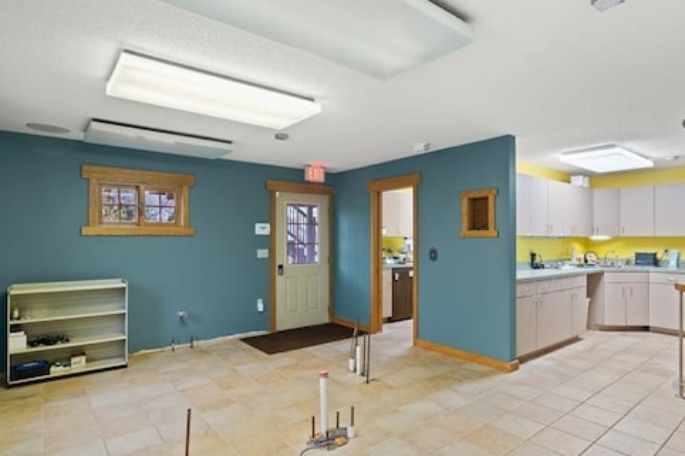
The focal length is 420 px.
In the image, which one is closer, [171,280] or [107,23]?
[107,23]

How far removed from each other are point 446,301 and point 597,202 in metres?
3.43

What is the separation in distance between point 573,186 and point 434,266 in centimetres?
281

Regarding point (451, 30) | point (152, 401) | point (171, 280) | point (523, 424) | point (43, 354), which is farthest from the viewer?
point (171, 280)

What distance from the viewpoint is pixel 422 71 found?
8.92 ft

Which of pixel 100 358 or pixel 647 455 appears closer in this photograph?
pixel 647 455

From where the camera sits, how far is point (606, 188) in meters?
6.40

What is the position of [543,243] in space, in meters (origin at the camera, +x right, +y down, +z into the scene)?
(3.10, 0.24, 6.29)

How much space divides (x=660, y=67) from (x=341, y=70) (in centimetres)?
199

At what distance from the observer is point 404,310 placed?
22.6 feet

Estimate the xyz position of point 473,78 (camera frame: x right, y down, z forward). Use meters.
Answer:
(0.88, -0.99, 2.80)

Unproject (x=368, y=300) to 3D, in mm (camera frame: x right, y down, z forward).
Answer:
(389, 1034, 5951)

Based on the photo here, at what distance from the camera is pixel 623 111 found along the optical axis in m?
3.41

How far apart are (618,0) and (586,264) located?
5.53 m

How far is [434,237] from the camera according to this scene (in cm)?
501

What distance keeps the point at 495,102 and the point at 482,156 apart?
4.17 feet

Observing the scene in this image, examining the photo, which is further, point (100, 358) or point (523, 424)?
point (100, 358)

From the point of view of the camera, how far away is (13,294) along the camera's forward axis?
4.19m

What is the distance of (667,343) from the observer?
16.6 ft

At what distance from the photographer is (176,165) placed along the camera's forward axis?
533 centimetres

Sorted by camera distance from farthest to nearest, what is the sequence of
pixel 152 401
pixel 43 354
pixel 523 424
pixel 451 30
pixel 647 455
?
pixel 43 354 → pixel 152 401 → pixel 523 424 → pixel 647 455 → pixel 451 30

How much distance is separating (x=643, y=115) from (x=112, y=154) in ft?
17.5

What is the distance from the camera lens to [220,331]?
557 cm
